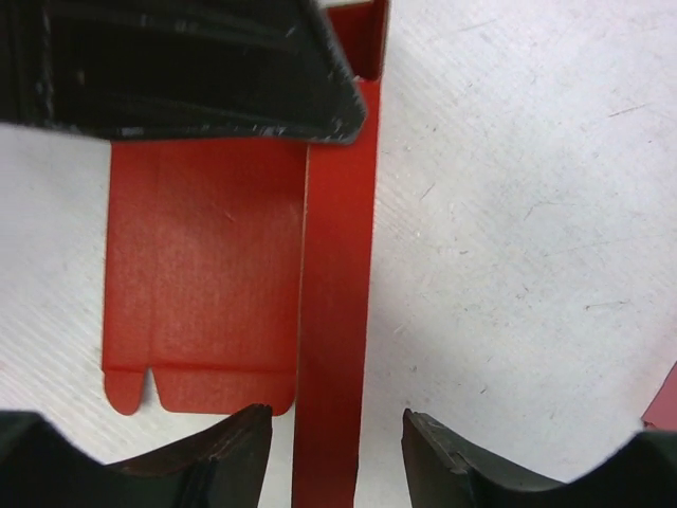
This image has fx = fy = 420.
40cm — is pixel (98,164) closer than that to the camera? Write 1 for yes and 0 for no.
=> 1
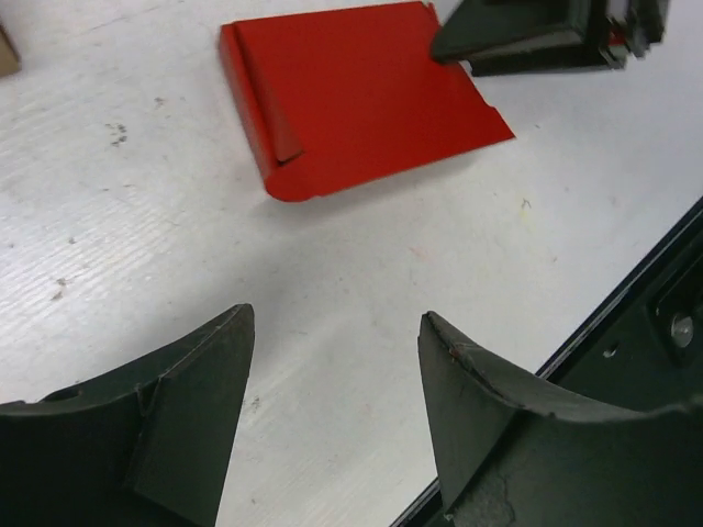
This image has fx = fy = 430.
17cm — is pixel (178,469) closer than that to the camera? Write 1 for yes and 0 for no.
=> 1
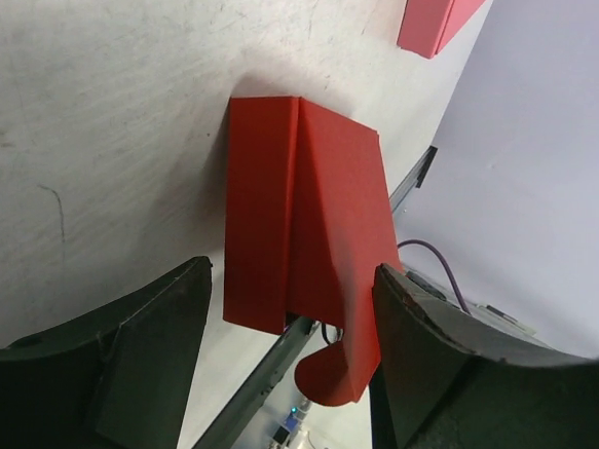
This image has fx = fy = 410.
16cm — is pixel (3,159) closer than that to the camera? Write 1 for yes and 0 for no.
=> 1
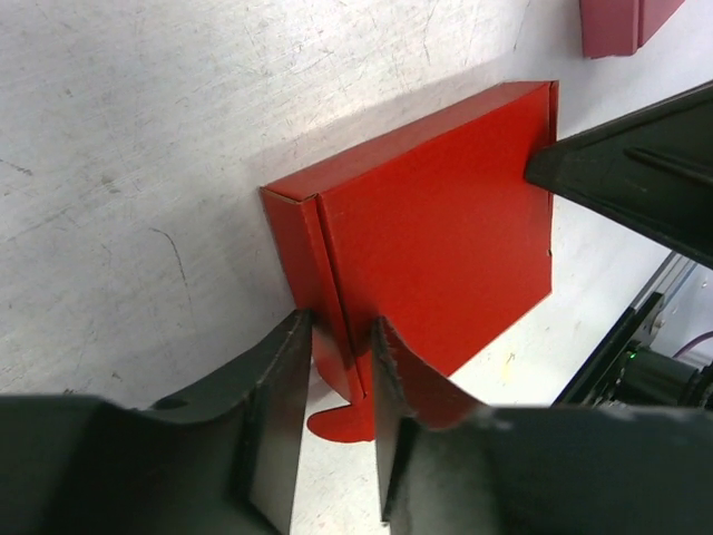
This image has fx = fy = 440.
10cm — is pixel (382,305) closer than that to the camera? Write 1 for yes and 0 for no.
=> 0
